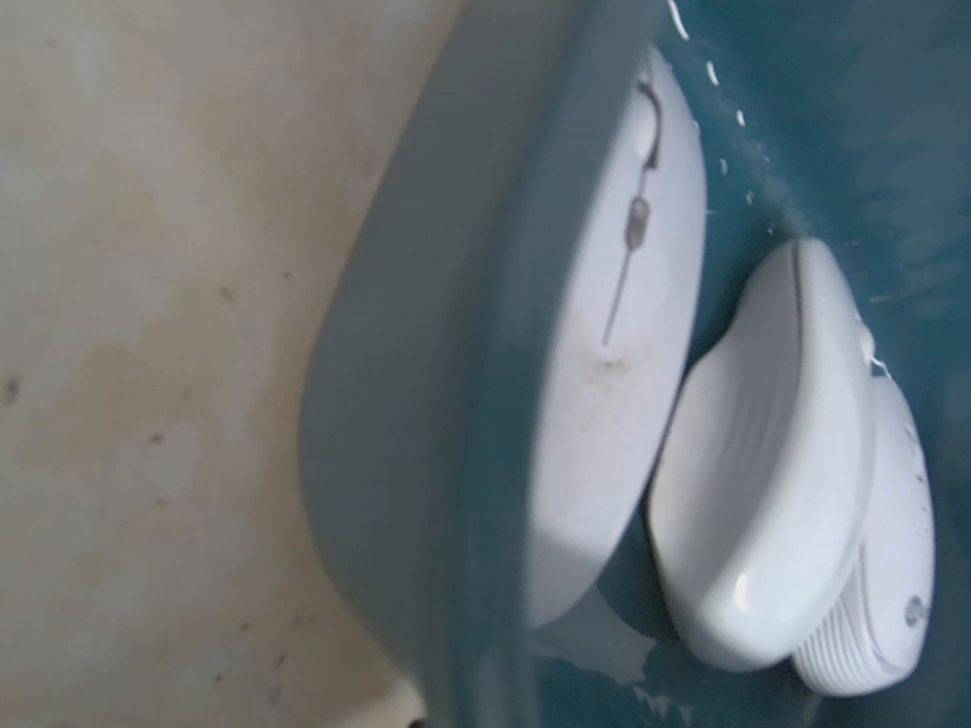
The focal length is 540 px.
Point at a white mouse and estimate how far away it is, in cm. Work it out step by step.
Pixel: (761, 486)
Opposite edges: (722, 668), (813, 239)
Size in pixels = √((813 − 722)² + (668 − 239)²) = 439 px
Real size ≈ 9.9 cm
Distance from the camera = focal length × real size / size in pixels = 540 × 9.9 / 439 = 12.2 cm
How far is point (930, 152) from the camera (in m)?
0.127
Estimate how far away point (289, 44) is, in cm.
8.1
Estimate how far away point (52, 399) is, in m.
0.069
